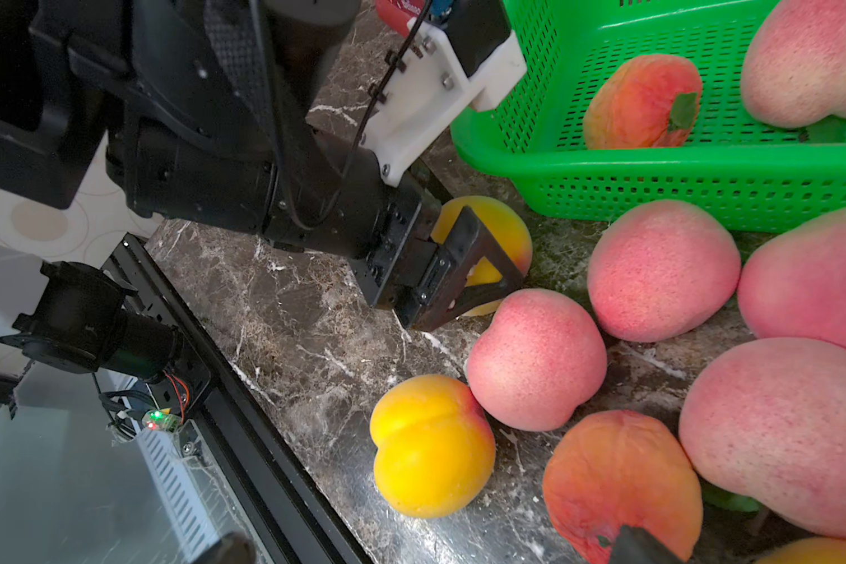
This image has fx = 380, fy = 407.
Prompt: Teleop here, how wide is the round yellow matte-skinned peach @ <431, 430> so I can set the jaws? (in cm)
Response: 7.0 centimetres

Prompt: Find the depth of the basket. (in cm)
Response: 24.6 centimetres

